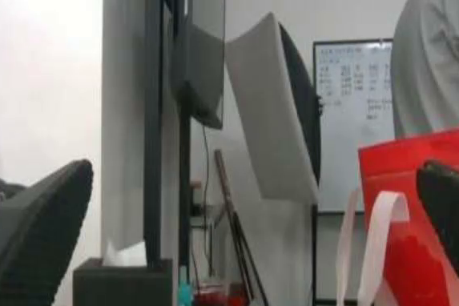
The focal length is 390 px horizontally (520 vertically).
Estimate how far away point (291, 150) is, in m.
1.86
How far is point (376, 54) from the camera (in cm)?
269.4
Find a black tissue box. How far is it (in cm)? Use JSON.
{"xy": [125, 298], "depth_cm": 81.9}
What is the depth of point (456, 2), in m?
1.04
